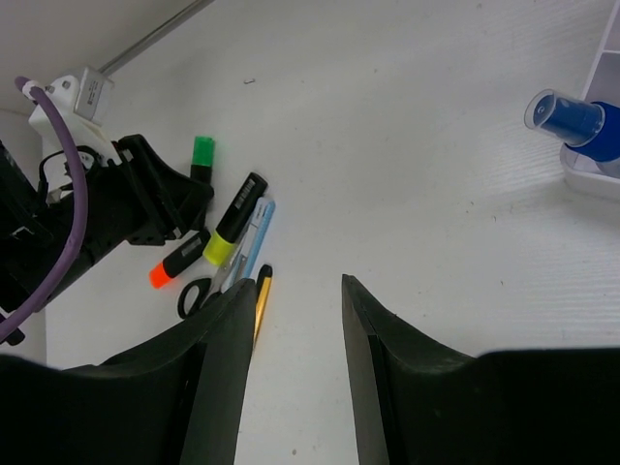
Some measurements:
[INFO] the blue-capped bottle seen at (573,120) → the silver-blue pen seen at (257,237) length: 27.9cm
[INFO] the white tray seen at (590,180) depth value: 18.8cm
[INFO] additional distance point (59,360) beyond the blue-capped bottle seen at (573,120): 46.5cm
